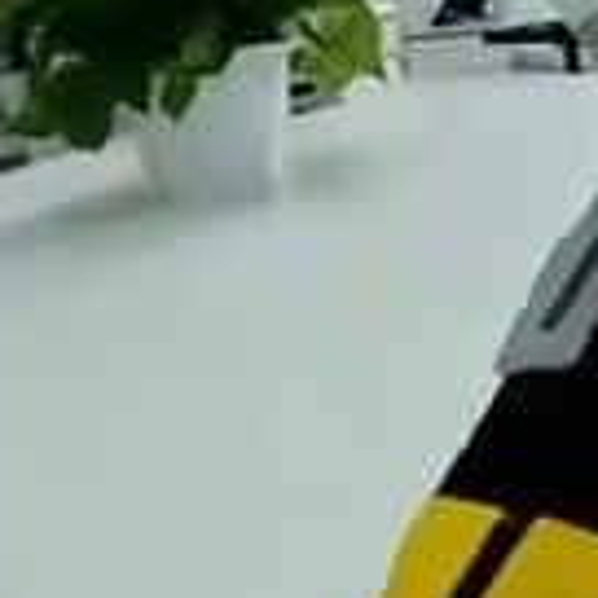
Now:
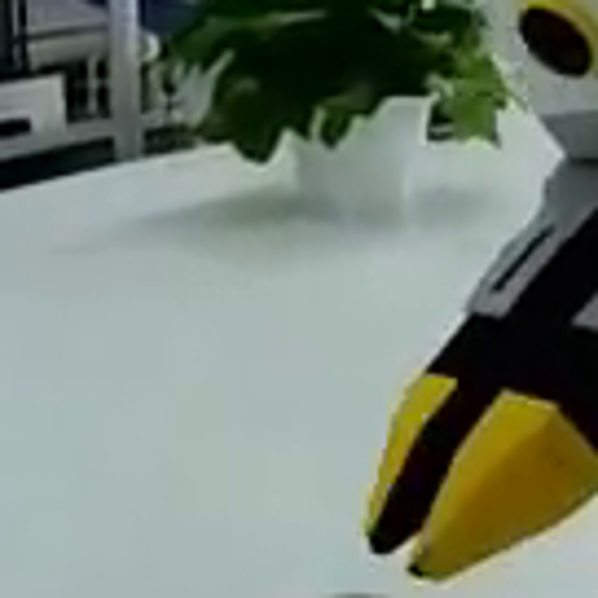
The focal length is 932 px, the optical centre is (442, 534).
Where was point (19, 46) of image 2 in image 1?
out of view
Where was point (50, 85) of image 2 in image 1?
out of view
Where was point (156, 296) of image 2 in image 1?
out of view
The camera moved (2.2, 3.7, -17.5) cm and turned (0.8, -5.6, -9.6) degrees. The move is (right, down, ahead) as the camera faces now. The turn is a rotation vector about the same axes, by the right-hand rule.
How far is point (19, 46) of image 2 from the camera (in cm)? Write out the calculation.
Match in image 1: out of view, so can't triangulate
Depth ≈ 245.4 cm
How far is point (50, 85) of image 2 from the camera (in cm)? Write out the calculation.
Match in image 1: out of view, so can't triangulate
Depth ≈ 234.7 cm
